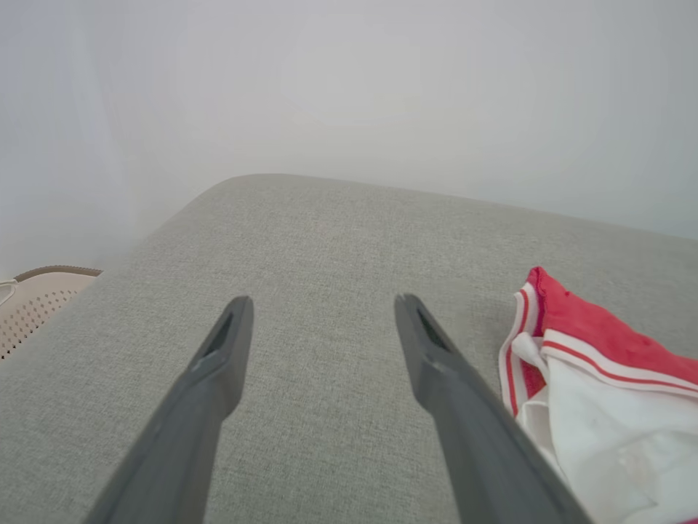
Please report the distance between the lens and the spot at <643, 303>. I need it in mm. 309 millimetres.
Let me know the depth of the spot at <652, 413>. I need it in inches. About 7.9 inches.
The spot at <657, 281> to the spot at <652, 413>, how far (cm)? They're about 19.1 centimetres apart.
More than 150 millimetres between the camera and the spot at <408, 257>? yes
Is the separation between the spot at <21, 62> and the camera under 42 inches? yes
